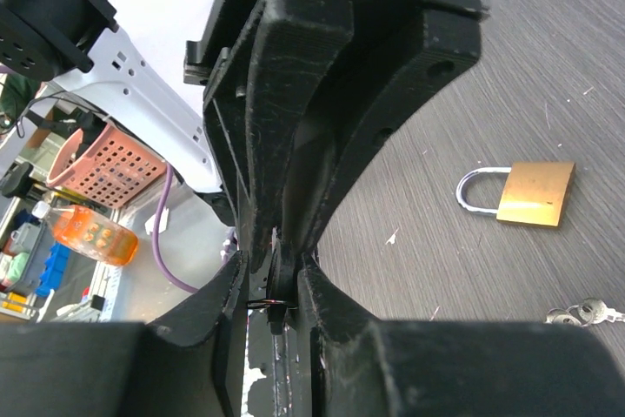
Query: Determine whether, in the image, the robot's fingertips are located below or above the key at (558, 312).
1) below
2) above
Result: 2
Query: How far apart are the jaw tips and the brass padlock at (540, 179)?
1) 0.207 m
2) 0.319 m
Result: 2
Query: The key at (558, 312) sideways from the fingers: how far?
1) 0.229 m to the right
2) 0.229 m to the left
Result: 1
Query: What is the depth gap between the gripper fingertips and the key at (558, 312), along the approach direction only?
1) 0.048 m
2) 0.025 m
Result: 1
